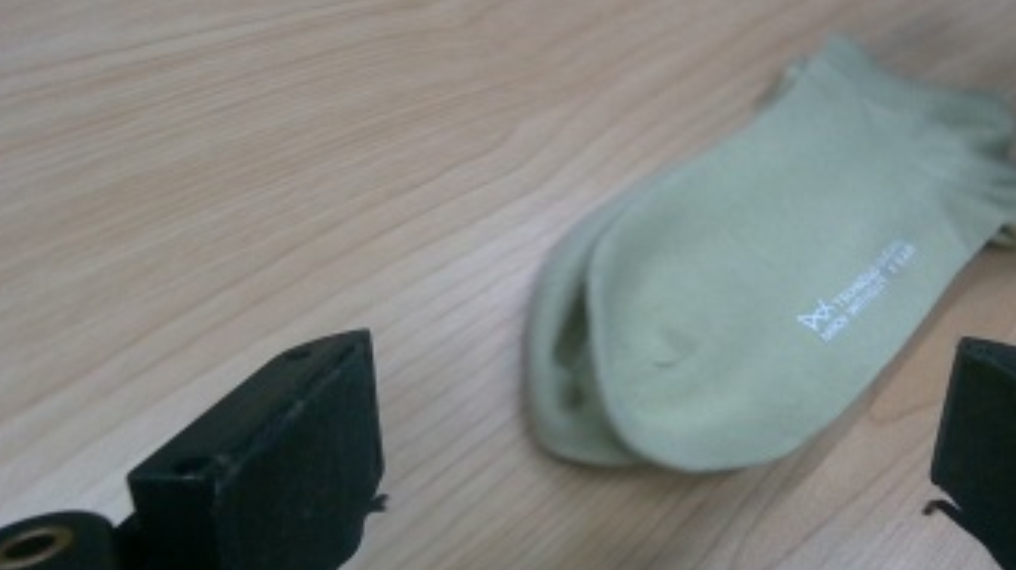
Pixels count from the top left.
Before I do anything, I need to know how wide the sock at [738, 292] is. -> 7.5 centimetres
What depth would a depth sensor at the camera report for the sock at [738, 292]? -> 17.2 centimetres
